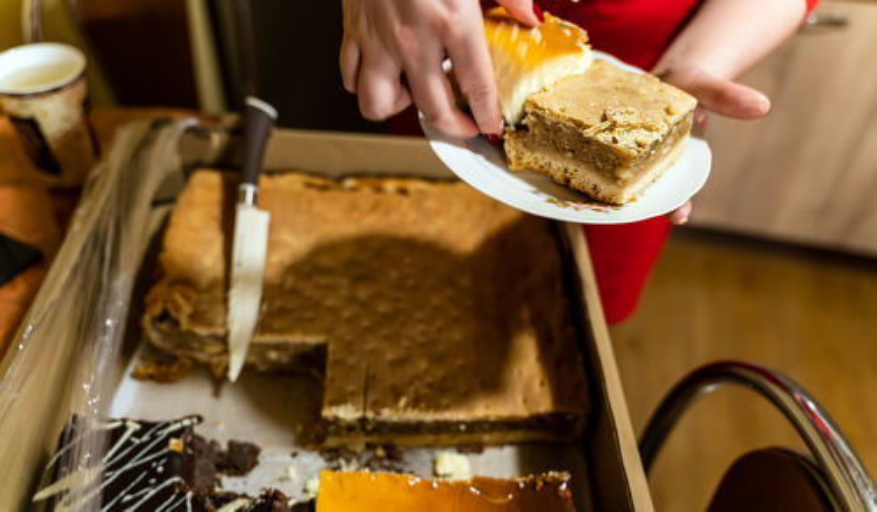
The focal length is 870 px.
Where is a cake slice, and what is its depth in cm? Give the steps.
Position in the image: (602, 132)
Endpoints: (506, 144), (691, 120)
Apparent size = sqrt((691 - 506)^2 + (144 - 120)^2) = 187 px
Physical size: about 11.5 cm
Depth = focal length * physical size / apparent size = 870 * 11.5 / 187 = 53.5 cm
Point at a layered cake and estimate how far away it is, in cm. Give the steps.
Position in the image: (386, 307)
Endpoints: (165, 244), (579, 360)
Apparent size = sqrt((579 - 165)^2 + (360 - 244)^2) = 430 px
Physical size: about 31.1 cm
Depth = focal length * physical size / apparent size = 870 * 31.1 / 430 = 62.9 cm
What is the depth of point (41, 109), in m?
0.60
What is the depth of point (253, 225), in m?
0.65
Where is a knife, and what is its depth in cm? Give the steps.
Position in the image: (248, 234)
Endpoints: (234, 381), (258, 100)
Apparent size = sqrt((258 - 234)^2 + (381 - 100)^2) = 282 px
Physical size: about 20.8 cm
Depth = focal length * physical size / apparent size = 870 * 20.8 / 282 = 64.2 cm
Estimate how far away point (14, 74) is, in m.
0.62
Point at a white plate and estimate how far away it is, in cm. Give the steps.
Position in the image: (562, 199)
Endpoints: (435, 153), (695, 192)
Apparent size = sqrt((695 - 435)^2 + (192 - 153)^2) = 263 px
Physical size: about 15.9 cm
Depth = focal length * physical size / apparent size = 870 * 15.9 / 263 = 52.6 cm
